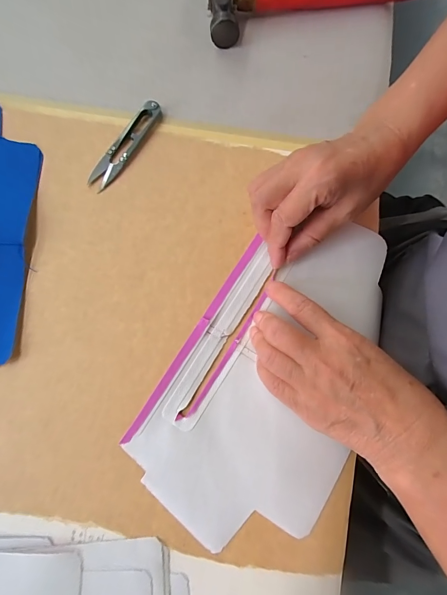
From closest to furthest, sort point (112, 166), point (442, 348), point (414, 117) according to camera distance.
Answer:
1. point (442, 348)
2. point (414, 117)
3. point (112, 166)

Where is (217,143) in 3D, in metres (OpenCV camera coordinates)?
(-0.006, -0.153, 0.313)

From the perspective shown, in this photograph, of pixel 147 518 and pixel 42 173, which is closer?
pixel 147 518

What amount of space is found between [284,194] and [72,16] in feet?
1.073

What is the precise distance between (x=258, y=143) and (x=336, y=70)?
4.68 inches

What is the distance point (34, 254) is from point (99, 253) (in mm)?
60

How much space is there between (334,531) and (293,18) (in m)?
0.490

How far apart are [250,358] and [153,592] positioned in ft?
0.630

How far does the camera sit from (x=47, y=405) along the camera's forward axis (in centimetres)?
27.4

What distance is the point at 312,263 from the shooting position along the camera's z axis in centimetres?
28.5

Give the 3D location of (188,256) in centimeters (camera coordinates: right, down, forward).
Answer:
(-3.3, -3.8, 29.1)

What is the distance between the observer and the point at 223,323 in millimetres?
279

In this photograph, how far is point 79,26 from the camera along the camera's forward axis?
13.57 inches

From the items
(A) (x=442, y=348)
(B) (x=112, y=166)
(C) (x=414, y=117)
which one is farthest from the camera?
(B) (x=112, y=166)

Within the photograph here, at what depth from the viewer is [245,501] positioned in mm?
254

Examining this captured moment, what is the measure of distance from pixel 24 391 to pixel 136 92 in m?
0.308

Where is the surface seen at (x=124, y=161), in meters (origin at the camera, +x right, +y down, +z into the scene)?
(-0.096, -0.133, 0.306)

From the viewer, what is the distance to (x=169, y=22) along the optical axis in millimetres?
342

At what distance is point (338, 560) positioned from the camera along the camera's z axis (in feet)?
0.813

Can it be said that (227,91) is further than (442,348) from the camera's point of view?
Yes

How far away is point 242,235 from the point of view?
0.983 feet

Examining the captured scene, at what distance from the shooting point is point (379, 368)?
8.38 inches

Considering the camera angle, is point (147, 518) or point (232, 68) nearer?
point (147, 518)
